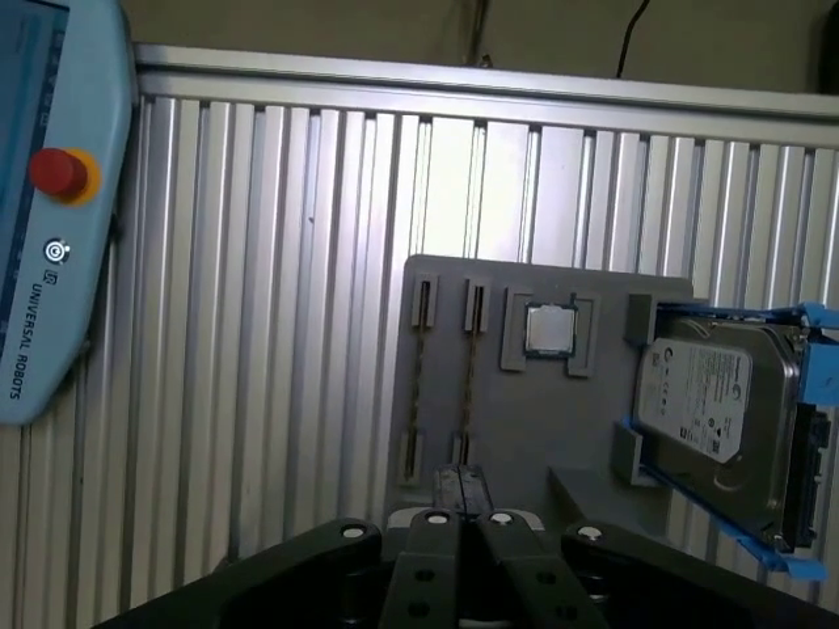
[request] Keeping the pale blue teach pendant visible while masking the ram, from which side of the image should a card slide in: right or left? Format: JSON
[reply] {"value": "right"}
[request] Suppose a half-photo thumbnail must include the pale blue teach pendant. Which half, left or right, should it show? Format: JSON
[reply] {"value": "left"}
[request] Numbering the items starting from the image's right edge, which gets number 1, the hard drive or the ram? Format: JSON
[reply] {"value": "the hard drive"}
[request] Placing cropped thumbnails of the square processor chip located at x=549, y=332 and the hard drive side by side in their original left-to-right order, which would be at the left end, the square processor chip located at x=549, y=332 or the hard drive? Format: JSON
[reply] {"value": "the square processor chip"}
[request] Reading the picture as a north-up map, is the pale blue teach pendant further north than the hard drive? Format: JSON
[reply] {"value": "yes"}
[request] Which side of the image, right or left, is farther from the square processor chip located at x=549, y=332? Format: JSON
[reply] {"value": "left"}
